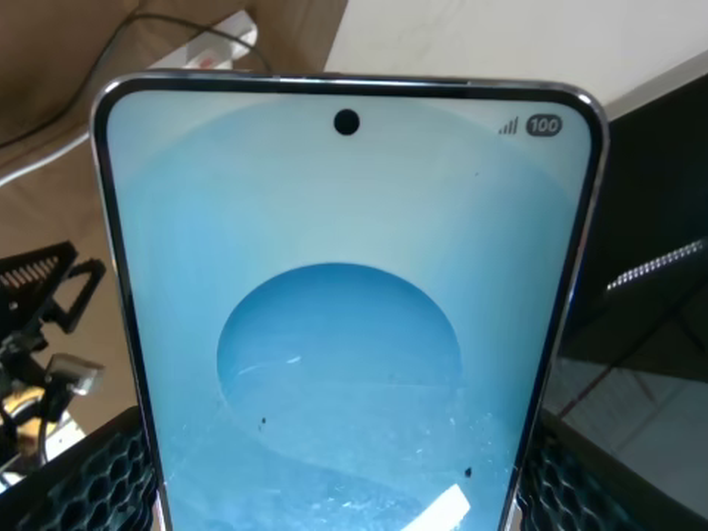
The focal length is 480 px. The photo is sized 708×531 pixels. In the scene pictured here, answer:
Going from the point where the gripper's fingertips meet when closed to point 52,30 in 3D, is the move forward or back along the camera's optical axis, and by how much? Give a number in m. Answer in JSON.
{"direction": "forward", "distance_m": 0.311}

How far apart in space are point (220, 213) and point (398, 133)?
2.8cm

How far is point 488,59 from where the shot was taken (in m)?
0.64

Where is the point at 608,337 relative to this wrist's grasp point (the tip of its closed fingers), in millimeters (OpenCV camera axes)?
(528, 113, 912)

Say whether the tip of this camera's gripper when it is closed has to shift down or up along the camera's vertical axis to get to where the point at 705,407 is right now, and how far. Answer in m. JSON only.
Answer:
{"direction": "down", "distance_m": 0.225}

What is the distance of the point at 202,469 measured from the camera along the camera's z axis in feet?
0.29

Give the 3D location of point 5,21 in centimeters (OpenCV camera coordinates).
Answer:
(-27.8, -19.5, 36.5)

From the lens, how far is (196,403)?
8.3cm

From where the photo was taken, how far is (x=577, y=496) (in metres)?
0.07

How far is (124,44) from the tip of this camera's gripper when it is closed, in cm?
53.6

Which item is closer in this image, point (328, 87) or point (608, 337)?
point (328, 87)

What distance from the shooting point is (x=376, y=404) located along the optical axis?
8.3cm

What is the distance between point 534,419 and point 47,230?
91.3 cm

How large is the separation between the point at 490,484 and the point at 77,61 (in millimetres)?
539

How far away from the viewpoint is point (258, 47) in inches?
28.62

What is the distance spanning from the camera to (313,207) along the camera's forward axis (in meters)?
0.07

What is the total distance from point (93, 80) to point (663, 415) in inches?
45.62

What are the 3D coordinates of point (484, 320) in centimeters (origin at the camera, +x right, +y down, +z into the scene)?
(2.1, 0.9, 7.7)

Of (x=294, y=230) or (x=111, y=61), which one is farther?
(x=111, y=61)

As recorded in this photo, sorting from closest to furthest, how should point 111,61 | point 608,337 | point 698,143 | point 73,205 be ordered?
point 111,61, point 698,143, point 73,205, point 608,337

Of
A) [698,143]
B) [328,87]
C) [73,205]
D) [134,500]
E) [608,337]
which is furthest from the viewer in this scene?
[608,337]

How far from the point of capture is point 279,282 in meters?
0.07

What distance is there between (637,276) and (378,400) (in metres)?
0.86

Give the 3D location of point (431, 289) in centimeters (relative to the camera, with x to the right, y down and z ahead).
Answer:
(1.2, 0.4, 7.5)

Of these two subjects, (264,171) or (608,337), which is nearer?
(264,171)

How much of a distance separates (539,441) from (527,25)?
0.58 m

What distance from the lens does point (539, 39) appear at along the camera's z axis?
1.813 ft
